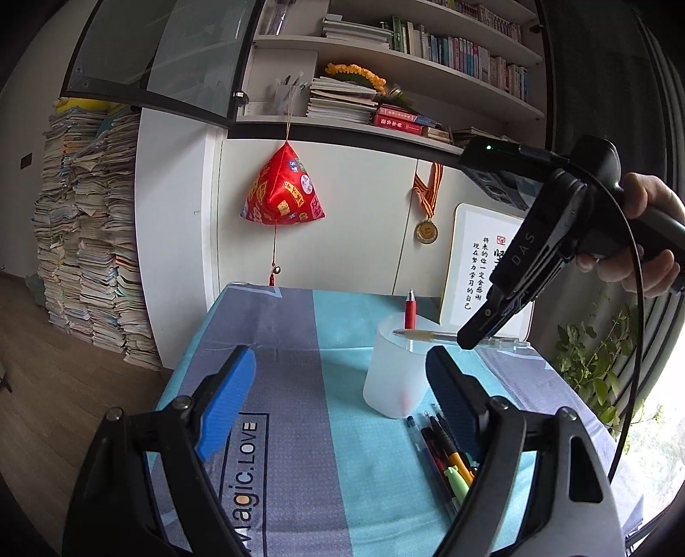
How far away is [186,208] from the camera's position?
0.567 metres

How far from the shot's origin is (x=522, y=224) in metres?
0.119

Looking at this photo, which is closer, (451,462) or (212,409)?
(212,409)

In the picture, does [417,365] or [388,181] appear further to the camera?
[388,181]

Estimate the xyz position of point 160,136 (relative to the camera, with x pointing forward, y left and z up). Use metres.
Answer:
(0.478, 0.474, 0.367)

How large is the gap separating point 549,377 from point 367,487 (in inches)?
14.18

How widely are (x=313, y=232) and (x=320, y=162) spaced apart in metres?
0.185

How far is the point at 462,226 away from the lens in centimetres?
43.8

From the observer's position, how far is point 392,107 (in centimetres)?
71.4

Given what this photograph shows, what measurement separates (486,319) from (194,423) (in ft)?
0.599

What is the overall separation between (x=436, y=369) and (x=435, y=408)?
221 millimetres

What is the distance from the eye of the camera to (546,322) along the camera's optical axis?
29.73 inches

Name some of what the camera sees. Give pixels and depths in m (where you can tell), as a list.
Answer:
- red pyramid ornament (283, 193): 0.501 m
- frosted plastic cup (396, 373): 0.235 m
- red pen (411, 309): 0.268 m
- framed calligraphy board (480, 266): 0.429 m
- medal (426, 232): 0.711 m
- green plant (595, 364)

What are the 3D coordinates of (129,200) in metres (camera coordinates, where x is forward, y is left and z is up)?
(0.583, 0.663, 0.245)

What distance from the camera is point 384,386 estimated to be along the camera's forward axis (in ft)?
0.816

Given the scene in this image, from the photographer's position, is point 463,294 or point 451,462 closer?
point 451,462

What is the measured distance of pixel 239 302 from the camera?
1.426 feet

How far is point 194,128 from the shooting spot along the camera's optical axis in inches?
19.20
